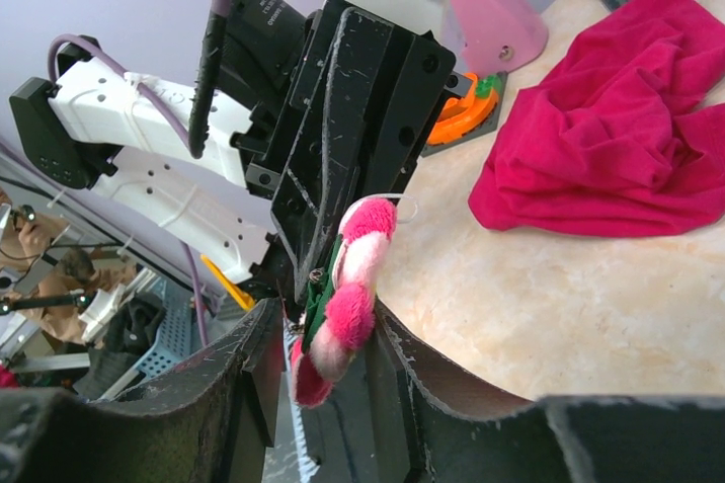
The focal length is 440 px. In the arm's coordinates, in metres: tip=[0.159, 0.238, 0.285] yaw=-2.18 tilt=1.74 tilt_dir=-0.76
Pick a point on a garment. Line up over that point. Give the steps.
Garment: at (614, 164)
Where the gripper would land: (320, 306)
Offset right in the picture ≈ 0.146 m
Offset up in the picture ≈ 0.224 m
Picture right, in the arm's axes = (cos(yaw), sin(yaw)) = (cos(-2.18), sin(-2.18)) = (-0.572, -0.820)
Picture up, in the arm's axes = (-sin(yaw), cos(yaw)) = (0.820, -0.572)
Move = offset right · picture right + offset up · picture up = 0.146 · (-0.572, -0.820) + 0.224 · (0.820, -0.572) = (0.100, -0.248) m
Target = tip + move = (0.159, 0.238) + (0.100, -0.248) = (0.259, -0.010) m
Length of the move = √(0.100² + (-0.248)²) = 0.267 m
Lined up before moving (within 0.02 m)? 0.267 ≥ 0.02, so no
